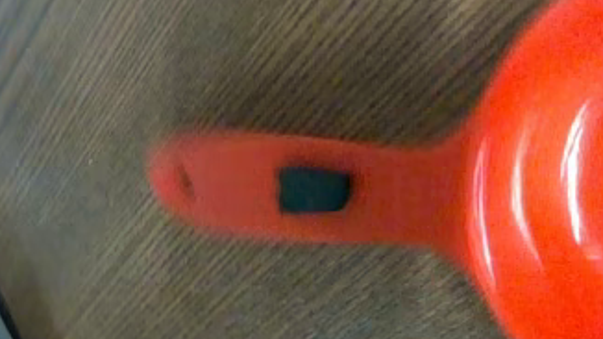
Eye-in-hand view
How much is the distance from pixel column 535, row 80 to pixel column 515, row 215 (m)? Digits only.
0.023
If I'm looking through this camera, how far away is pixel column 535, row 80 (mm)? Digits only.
99
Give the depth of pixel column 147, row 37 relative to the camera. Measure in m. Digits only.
0.165
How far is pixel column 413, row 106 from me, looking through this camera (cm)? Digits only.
11.7
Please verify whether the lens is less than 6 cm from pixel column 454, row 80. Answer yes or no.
no
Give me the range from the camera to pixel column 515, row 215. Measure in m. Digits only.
0.100
